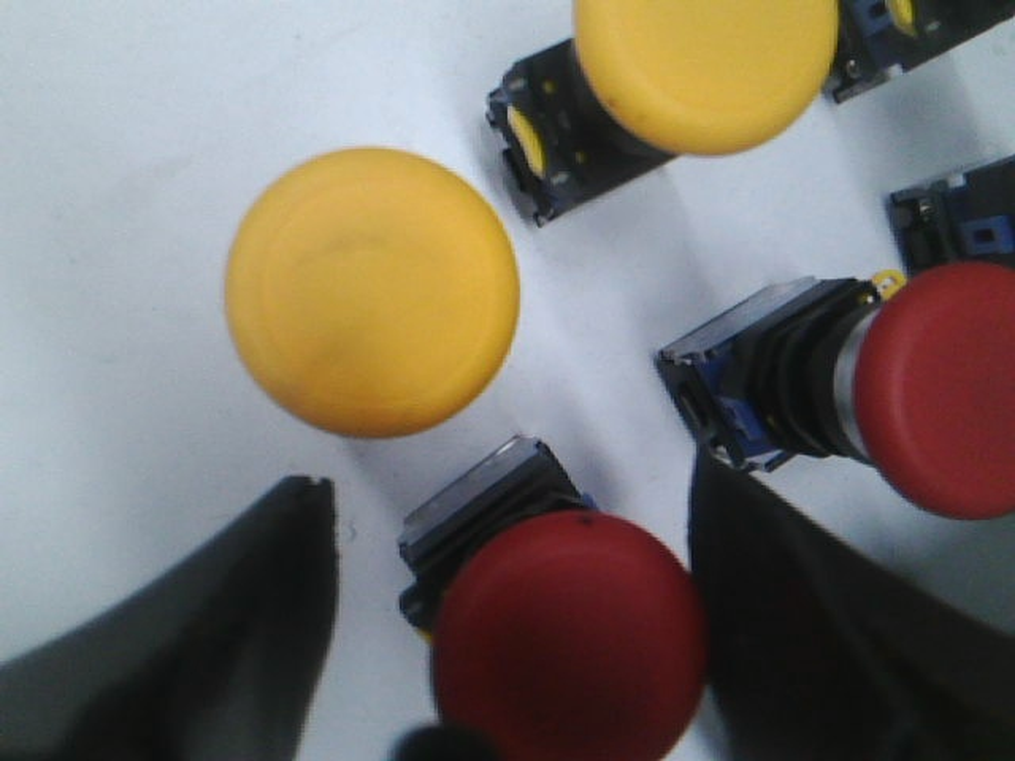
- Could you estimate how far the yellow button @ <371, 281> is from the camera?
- Roughly 10 centimetres.
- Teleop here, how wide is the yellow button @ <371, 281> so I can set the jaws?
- Roughly 4 centimetres.
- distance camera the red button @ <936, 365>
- Roughly 11 centimetres.
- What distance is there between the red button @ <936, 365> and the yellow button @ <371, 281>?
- Roughly 8 centimetres.
